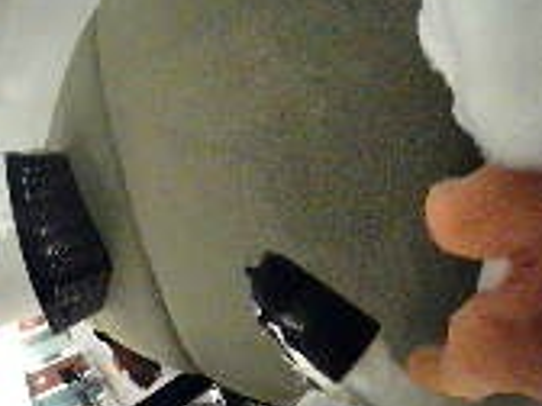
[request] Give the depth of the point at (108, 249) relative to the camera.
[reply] 0.382 metres.
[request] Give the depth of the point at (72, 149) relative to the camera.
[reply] 0.436 metres.
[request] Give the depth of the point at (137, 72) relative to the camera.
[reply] 0.251 metres.
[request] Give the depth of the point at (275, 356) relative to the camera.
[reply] 0.209 metres.
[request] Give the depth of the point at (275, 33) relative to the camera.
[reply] 0.152 metres.
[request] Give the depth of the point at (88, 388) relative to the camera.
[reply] 3.795 metres.
